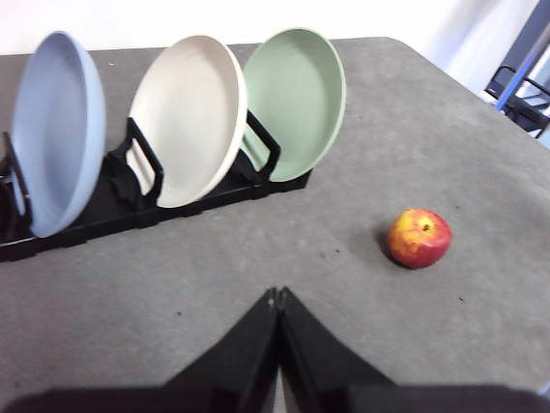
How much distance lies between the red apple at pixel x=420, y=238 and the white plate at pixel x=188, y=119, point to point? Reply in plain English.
Around 31.6 cm, point to point.
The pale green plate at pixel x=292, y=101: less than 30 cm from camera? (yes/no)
No
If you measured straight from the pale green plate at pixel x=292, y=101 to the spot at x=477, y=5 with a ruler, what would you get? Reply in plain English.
About 95.8 cm apart.
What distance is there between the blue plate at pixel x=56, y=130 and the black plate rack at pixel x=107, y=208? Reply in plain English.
Approximately 10.1 cm.
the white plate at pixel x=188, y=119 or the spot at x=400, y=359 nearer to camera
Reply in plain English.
It's the spot at x=400, y=359.
